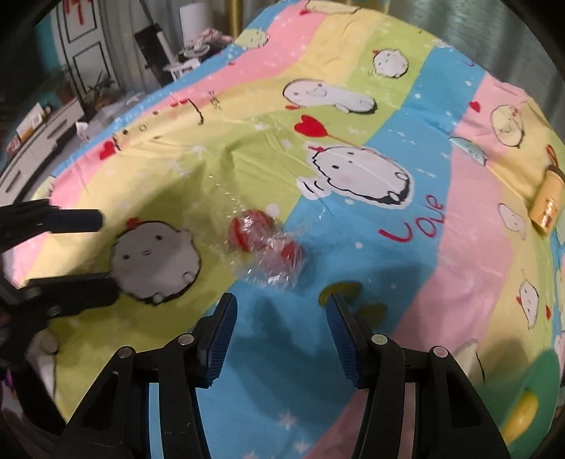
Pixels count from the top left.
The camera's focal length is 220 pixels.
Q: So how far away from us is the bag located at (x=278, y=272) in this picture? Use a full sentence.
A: From the lens, the bag located at (x=278, y=272) is about 5.8 in away.
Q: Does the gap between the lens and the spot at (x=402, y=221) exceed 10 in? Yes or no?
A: No.
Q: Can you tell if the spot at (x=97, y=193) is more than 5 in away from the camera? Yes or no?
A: Yes.
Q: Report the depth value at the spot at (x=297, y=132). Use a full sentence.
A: The distance from the camera to the spot at (x=297, y=132) is 8.5 in.
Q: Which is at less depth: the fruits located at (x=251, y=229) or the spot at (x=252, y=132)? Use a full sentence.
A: Comparing the fruits located at (x=251, y=229) with the spot at (x=252, y=132), the nearer to the camera is the fruits located at (x=251, y=229).
